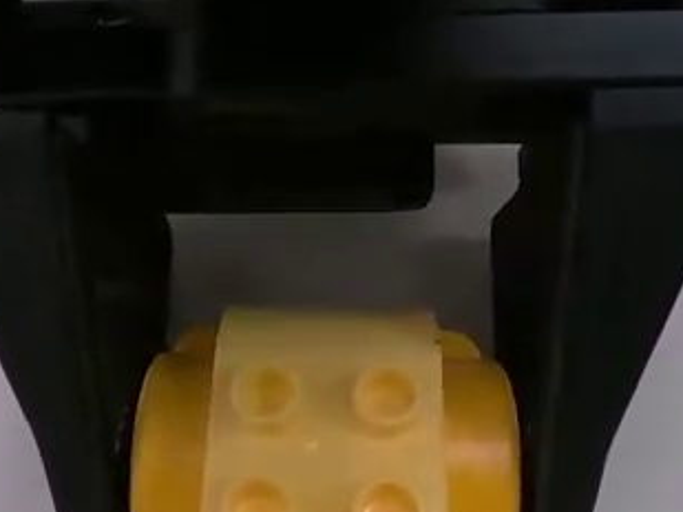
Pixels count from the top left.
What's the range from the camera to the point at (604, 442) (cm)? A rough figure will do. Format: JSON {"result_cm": 11}
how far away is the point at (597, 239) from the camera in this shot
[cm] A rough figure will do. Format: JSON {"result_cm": 11}
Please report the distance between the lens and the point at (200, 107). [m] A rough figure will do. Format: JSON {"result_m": 0.11}
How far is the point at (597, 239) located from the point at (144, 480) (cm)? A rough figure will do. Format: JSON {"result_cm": 7}
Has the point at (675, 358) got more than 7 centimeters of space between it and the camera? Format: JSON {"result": true}
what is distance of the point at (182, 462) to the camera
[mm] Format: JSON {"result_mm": 115}
